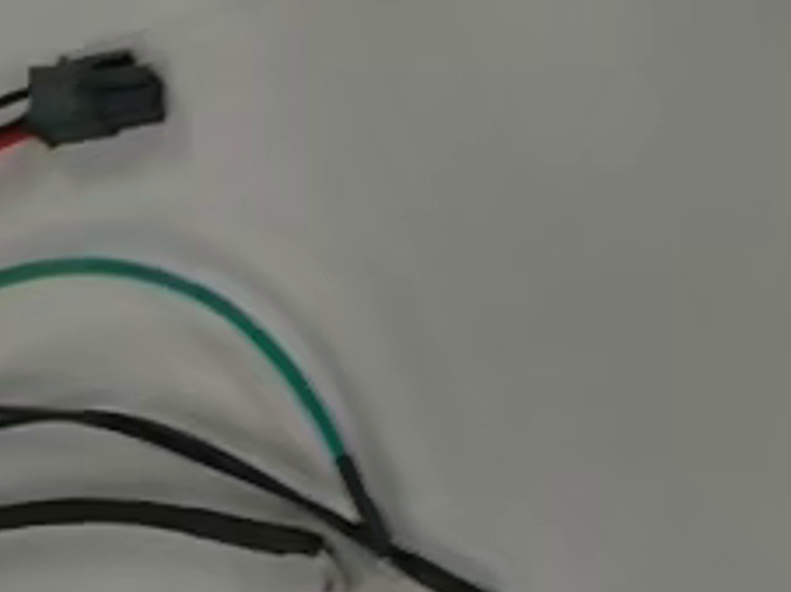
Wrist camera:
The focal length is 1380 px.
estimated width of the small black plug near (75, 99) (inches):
0.6
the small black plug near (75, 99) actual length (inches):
1.0
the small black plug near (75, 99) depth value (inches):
10.5
